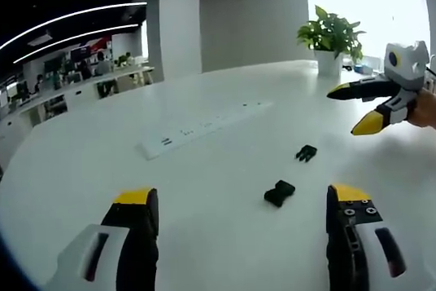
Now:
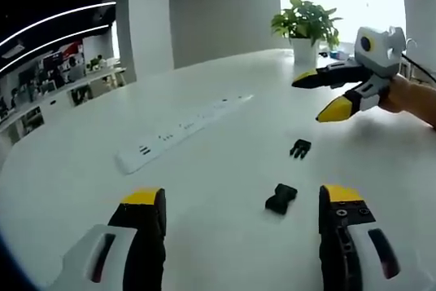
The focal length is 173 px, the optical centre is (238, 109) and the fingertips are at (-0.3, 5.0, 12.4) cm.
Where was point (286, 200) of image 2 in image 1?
[285, 195]
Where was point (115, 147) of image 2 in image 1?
[137, 138]
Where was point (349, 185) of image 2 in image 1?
[358, 186]
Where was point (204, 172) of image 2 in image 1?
[217, 165]
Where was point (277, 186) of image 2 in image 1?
[278, 181]
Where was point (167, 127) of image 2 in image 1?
[188, 124]
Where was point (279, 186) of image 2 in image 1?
[280, 182]
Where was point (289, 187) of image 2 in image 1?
[290, 184]
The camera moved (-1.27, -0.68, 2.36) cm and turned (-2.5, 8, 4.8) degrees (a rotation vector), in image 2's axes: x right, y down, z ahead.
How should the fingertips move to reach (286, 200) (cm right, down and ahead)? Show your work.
In image 1: (285, 195)
Lens distortion: large, but it has little effect on this depth
With the camera's turn undone = (285, 195) rotated by (2.5, -8, -4.8) degrees = (266, 180)
Parallax in x = 266 - 286 = -20 px
Pixels from centre = 266 - 238 = 28 px
Depth = (focal length * move right - pixels from centre * move ahead) / parallax = (173 * (-1.27) - 28 * 2.36) / (-20) = (-219.71 - 66.08) / (-20) = -285.79 / (-20) = 14.3 cm
Right of the camera ≈ 4.6 cm
Down from the camera ≈ 8.5 cm
Offset = (right, down, depth) - fingertips = (4.6, 8.5, 14.3) - (-0.3, 5.0, 12.4) = (4.9, 3.5, 1.9) cm
Between the fingers? no
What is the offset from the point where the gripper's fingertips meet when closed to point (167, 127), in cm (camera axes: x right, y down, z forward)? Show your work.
In image 1: (188, 124)
Lens distortion: small
With the camera's turn undone = (188, 124) rotated by (2.5, -8, -4.8) degrees = (162, 122)
Parallax in x = 162 - 167 = -5 px, too small to triangulate
Estimated depth ≈ 28.5 cm
Right of the camera ≈ -12.5 cm
Down from the camera ≈ 3.1 cm
Offset = (right, down, depth) - fingertips = (-12.5, 3.1, 28.5) - (-0.3, 5.0, 12.4) = (-12.2, -1.9, 16.1) cm
Between the fingers? no
